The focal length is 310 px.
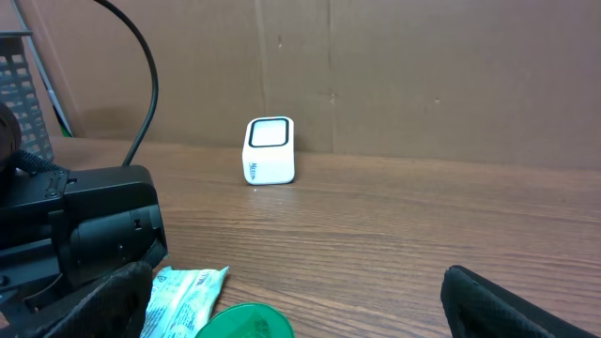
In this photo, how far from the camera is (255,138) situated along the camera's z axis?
0.553 m

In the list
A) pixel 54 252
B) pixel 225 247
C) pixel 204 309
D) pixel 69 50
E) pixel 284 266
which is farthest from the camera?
pixel 69 50

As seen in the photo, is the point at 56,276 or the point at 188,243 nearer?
the point at 56,276

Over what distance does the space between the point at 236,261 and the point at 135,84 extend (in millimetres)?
606

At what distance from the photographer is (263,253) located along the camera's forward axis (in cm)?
38.0

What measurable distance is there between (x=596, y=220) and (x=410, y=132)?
29.0 centimetres

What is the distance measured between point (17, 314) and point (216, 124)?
0.575m

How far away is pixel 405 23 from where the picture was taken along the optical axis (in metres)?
0.508

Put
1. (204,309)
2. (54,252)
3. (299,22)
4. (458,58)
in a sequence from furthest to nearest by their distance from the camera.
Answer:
1. (299,22)
2. (458,58)
3. (204,309)
4. (54,252)

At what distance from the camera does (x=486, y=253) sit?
0.352 m

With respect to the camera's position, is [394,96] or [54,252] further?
[394,96]

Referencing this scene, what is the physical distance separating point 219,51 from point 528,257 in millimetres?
629

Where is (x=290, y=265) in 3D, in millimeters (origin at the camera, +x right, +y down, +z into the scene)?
(-8, 114, 358)

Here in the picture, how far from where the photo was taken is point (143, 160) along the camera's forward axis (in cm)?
69.4

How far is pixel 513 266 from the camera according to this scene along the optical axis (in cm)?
33.0

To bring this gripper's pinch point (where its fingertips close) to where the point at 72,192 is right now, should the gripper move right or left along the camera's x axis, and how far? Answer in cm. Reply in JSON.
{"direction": "left", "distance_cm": 13.9}

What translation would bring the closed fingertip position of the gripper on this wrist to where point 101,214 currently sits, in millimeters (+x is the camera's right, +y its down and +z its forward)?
(-129, -4, 105)

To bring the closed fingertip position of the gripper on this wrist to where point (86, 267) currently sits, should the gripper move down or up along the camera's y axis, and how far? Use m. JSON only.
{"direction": "down", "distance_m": 0.030}

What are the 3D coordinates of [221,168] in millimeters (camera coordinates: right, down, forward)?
(-156, 1, 620)

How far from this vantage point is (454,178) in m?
0.516

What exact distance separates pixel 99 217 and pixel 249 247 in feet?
0.712

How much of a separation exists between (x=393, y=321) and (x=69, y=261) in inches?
10.45

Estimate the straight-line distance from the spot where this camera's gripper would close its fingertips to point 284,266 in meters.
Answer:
0.274

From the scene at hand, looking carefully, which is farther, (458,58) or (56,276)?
(458,58)

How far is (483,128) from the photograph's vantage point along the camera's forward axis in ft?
1.765

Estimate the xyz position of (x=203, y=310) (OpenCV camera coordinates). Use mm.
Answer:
(-91, 138, 293)

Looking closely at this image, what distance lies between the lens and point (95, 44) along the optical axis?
75.0cm
